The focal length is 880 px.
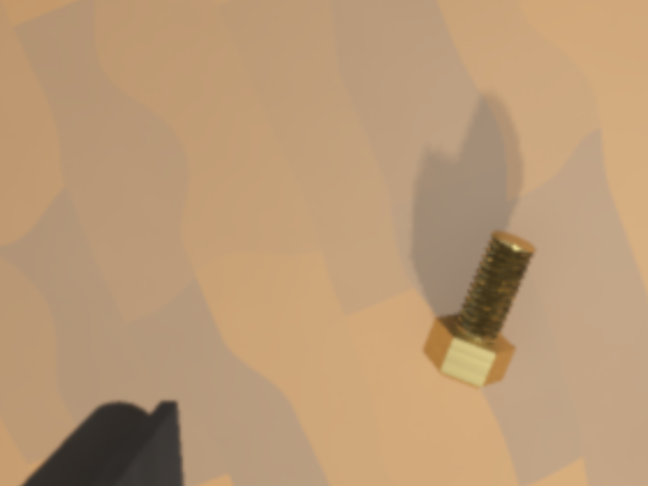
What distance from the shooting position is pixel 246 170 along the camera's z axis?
0.23 metres

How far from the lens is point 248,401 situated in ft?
0.80

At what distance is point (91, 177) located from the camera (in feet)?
0.78

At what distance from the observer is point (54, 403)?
254 mm

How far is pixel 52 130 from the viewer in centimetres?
23.6

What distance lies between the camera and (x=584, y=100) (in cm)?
20.8
